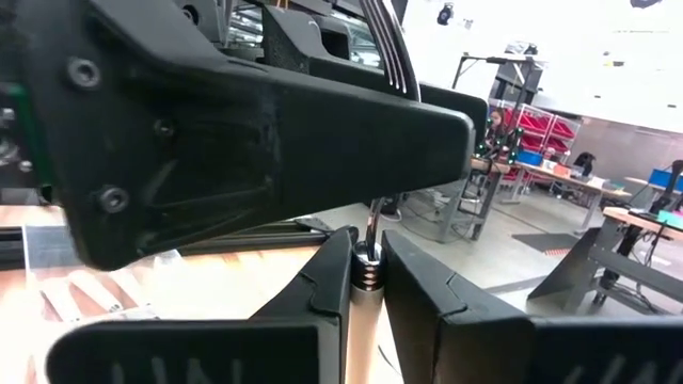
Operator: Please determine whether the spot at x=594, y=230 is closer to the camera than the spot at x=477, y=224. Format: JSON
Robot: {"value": true}
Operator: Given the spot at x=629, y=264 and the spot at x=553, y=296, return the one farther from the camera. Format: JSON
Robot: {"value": "spot at x=553, y=296"}
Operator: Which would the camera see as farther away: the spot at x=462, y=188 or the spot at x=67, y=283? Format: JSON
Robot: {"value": "spot at x=462, y=188"}
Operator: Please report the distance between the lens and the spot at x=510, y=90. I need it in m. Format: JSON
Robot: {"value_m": 4.58}
